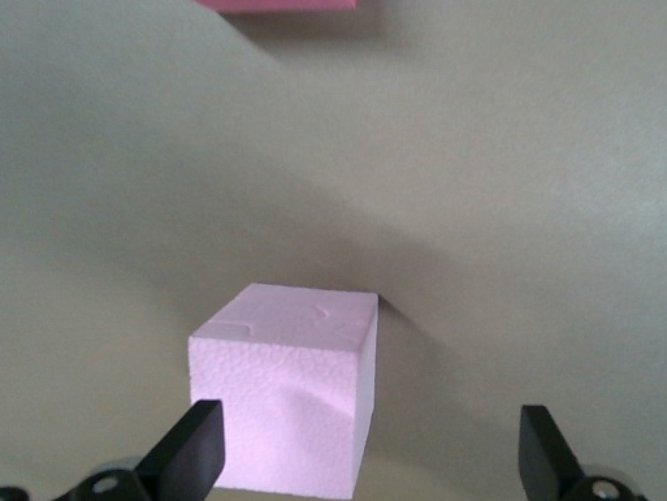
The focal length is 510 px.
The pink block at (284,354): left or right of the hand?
For the pink block at (284,354), it's left.
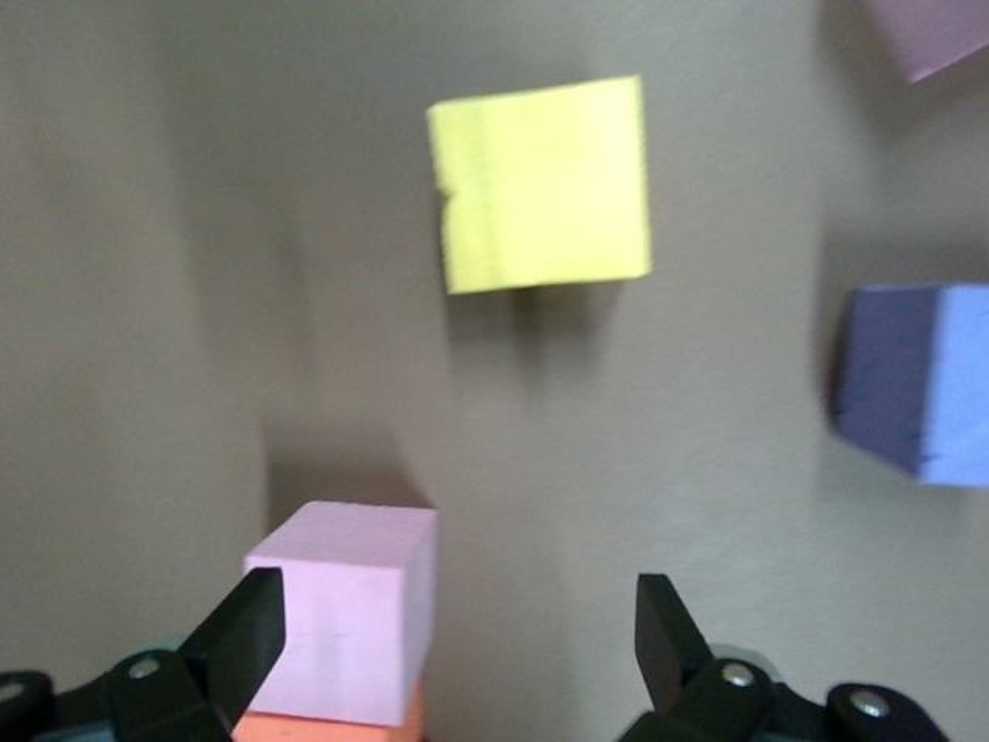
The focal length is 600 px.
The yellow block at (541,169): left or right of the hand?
For the yellow block at (541,169), it's right.
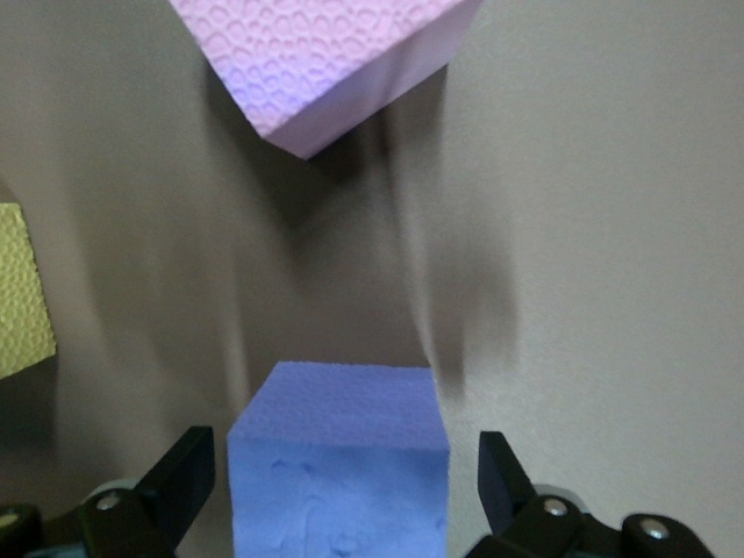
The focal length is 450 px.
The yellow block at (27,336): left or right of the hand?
For the yellow block at (27,336), it's left.
